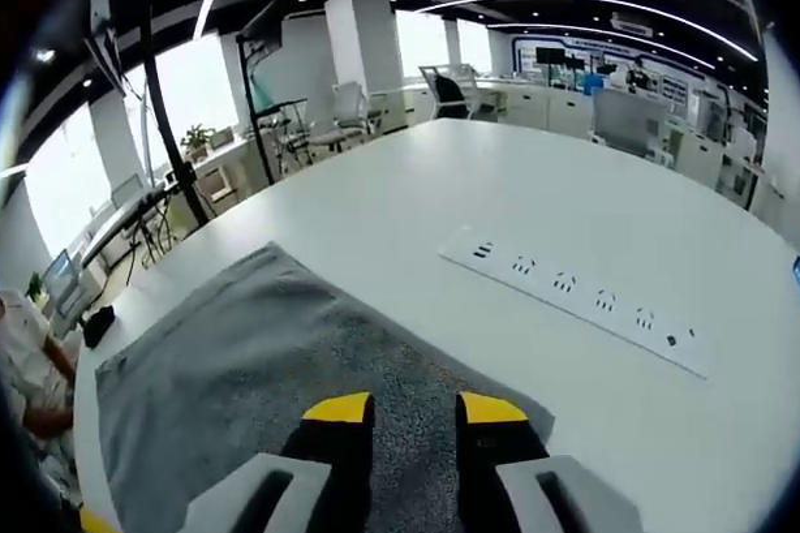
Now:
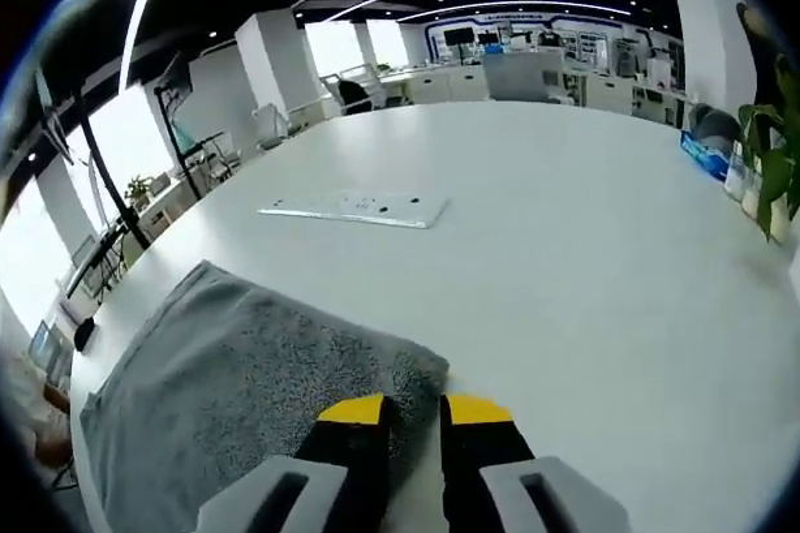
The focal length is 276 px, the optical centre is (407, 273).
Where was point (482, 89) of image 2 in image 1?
[584, 122]
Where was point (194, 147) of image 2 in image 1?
[271, 109]
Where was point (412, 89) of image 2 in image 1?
[508, 102]
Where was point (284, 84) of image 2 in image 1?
[370, 65]
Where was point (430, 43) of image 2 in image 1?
[515, 56]
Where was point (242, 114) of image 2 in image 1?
[321, 85]
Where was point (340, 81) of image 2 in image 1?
[437, 75]
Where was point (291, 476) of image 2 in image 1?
on the gripper
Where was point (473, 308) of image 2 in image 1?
out of view
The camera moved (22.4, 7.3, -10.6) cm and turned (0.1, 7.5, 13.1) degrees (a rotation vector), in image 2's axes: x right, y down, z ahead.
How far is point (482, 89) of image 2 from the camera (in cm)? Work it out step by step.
In image 1: (584, 122)
Lens distortion: too large to triangulate
Depth by eye ≈ 180.7 cm
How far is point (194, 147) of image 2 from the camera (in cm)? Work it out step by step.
In image 1: (271, 109)
Lens distortion: too large to triangulate
Depth by eye ≈ 125.4 cm
